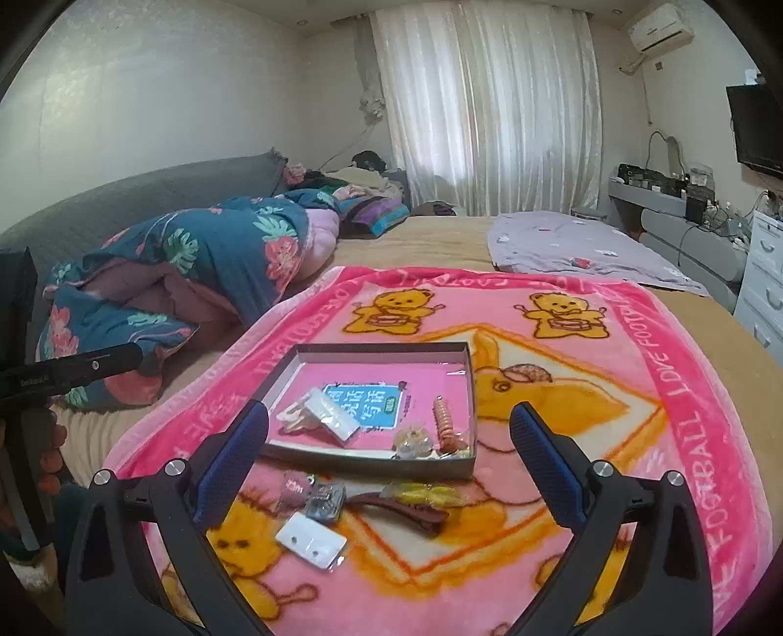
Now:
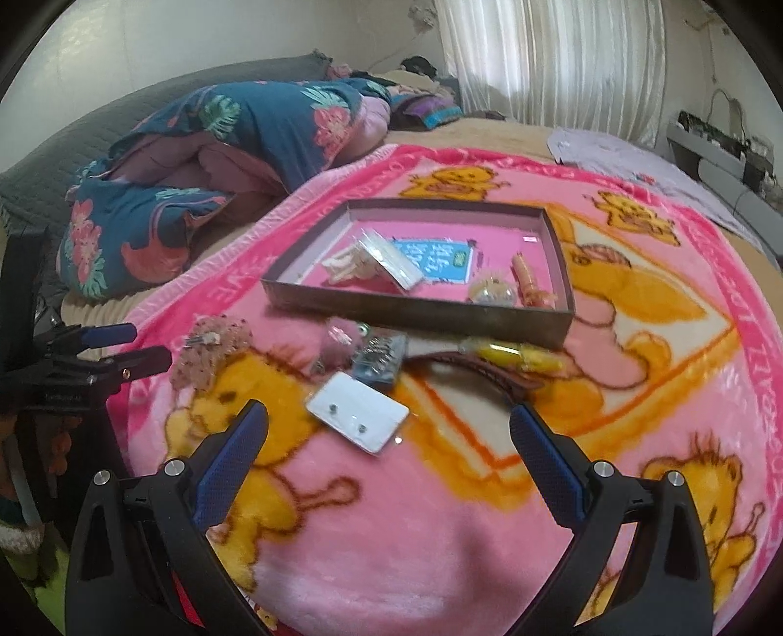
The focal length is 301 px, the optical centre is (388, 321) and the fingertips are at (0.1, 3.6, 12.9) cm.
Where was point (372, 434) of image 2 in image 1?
[323, 556]
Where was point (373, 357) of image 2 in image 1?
[320, 503]
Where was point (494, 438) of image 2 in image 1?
[411, 555]
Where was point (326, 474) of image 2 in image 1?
[294, 582]
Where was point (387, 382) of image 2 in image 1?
[331, 520]
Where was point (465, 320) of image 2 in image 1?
[389, 468]
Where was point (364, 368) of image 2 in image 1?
[314, 510]
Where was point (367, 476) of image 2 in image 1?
[321, 583]
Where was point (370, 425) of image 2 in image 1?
[320, 550]
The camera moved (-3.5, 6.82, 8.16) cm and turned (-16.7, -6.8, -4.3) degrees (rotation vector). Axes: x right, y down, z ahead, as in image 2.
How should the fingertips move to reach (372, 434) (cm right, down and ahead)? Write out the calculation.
In image 1: (323, 556)
Lens distortion: too large to triangulate
Estimated depth ≈ 18.2 cm
Right of the camera ≈ -1.0 cm
Down from the camera ≈ 7.2 cm
Offset = (right, down, depth) - fingertips = (-1.0, 7.2, 18.2) - (0.1, 3.6, 12.9) = (-1.1, 3.6, 5.3) cm
Between the fingers? no
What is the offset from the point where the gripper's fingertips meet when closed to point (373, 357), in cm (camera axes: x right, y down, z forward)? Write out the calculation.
In image 1: (320, 503)
Lens distortion: too large to triangulate
Estimated depth ≈ 22.4 cm
Right of the camera = (x - centre x) * depth / focal length = (373 - 388) * 22.4 / 301 = -1.1 cm
Down from the camera = (y - centre y) * depth / focal length = (357 - 321) * 22.4 / 301 = 2.7 cm
Offset = (right, down, depth) - fingertips = (-1.1, 2.7, 22.4) - (0.1, 3.6, 12.9) = (-1.2, -0.9, 9.5) cm
Between the fingers? no
